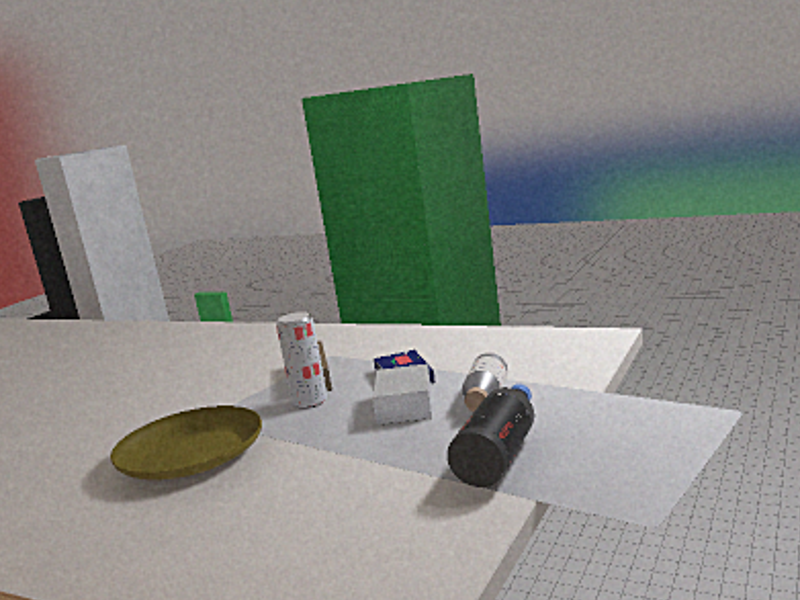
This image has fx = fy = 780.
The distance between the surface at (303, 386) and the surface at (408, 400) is 17.7 centimetres.
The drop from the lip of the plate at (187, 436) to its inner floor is 2.4 centimetres.
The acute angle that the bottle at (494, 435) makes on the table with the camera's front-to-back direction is 26°.
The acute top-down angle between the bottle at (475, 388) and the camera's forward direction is 18°.
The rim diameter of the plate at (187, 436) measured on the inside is 19.3 centimetres.
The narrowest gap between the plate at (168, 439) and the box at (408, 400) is 15.2 centimetres.
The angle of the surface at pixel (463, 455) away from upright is 0°.
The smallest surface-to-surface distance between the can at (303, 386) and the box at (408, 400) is 8.1 centimetres.
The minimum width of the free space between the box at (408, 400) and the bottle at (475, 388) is 4.4 centimetres.
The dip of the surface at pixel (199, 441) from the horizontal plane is 1°.
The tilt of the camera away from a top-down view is 75°.
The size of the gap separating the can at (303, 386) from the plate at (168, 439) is 7.0 centimetres.
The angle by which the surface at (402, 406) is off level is 89°.
